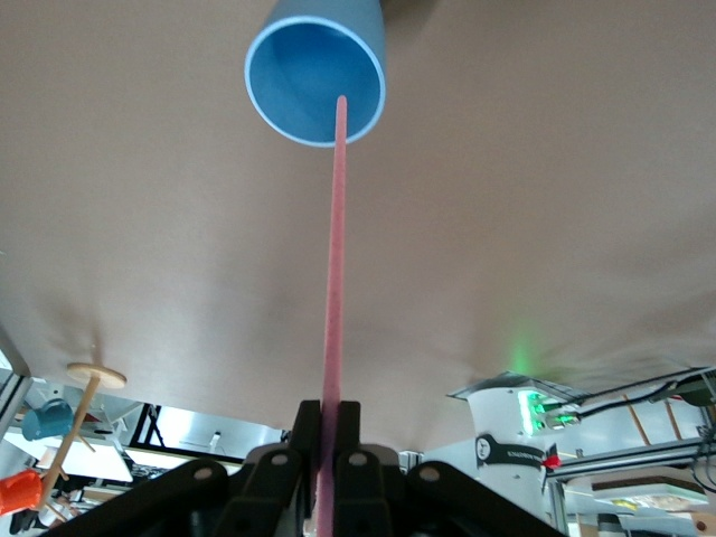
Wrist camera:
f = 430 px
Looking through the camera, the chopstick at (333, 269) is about 203 millimetres away.
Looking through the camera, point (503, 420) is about 835 millimetres away.
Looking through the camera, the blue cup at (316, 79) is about 294 millimetres away.
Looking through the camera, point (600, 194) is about 424 millimetres away.
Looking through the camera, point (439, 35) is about 313 millimetres away.
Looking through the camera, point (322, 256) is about 555 millimetres away.
